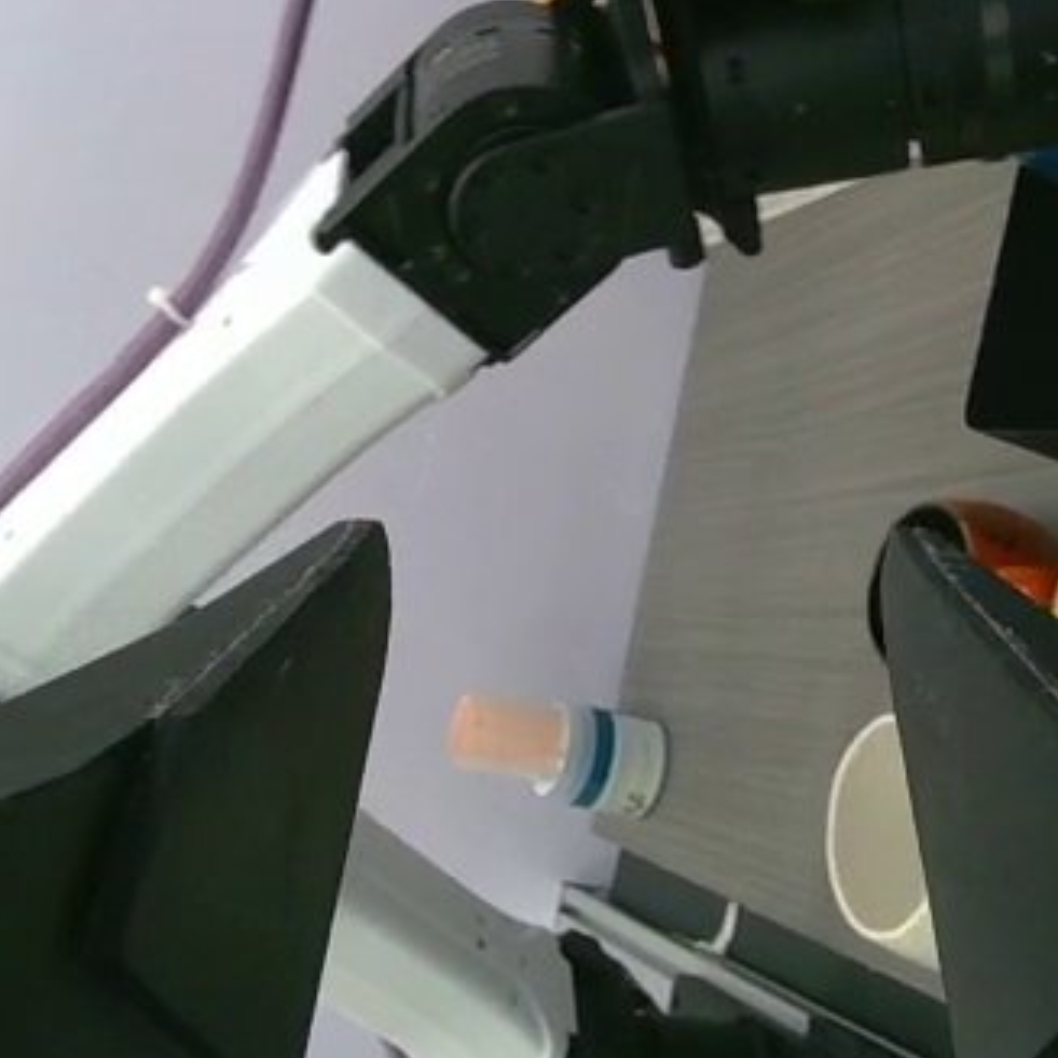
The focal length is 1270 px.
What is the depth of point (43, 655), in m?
0.35
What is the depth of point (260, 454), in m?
0.33
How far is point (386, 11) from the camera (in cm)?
94.1
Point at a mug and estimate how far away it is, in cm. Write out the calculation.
Pixel: (875, 846)
Edges: (852, 741), (889, 951)
Size in pixels = sqrt((889 - 852)^2 + (951 - 741)^2) = 213 px
True size: about 7.6 cm
Depth = focal length * true size / size in pixels = 1270 * 7.6 / 213 = 45.3 cm
